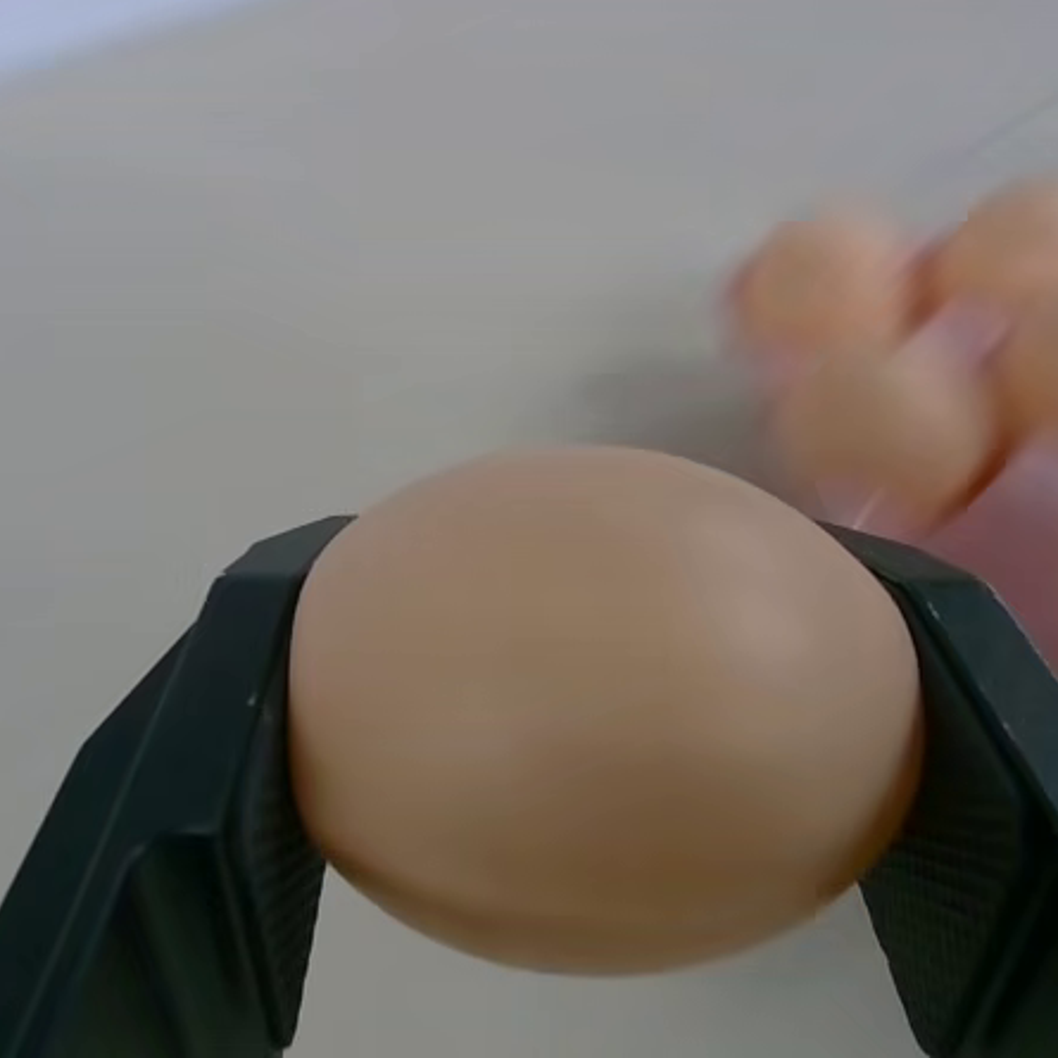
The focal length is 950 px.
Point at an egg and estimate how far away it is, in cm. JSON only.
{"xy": [602, 700], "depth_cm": 6.3}
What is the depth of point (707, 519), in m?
0.074
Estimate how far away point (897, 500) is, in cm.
17.6
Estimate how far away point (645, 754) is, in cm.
6.2
